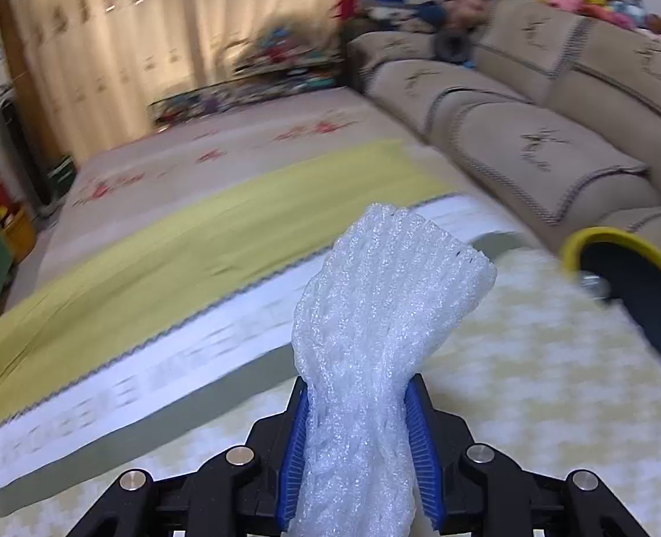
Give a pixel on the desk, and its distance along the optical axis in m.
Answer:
(559,395), 0.165 m

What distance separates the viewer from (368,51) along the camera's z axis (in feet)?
5.65

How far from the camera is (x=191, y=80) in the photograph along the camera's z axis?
217.8 cm

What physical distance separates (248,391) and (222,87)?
2.33 m

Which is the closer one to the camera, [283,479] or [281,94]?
[283,479]

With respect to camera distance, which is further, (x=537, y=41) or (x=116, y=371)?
(x=537, y=41)

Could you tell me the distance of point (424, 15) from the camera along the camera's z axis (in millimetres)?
1649

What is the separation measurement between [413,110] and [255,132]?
2.548ft

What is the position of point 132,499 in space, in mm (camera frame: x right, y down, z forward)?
(-42, 46, 54)

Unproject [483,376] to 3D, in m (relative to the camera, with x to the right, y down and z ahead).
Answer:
(0.085, 0.059, 0.180)

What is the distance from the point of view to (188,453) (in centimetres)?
15.7

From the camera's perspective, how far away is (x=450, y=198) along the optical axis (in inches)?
10.80

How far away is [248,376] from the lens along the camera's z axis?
18.9 centimetres

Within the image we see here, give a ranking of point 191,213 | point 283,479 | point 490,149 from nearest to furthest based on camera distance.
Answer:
point 283,479 → point 191,213 → point 490,149

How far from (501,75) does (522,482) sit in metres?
1.99

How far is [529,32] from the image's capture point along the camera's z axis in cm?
129.4

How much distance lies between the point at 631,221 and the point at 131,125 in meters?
2.75

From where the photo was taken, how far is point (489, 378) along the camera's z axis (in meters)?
0.18
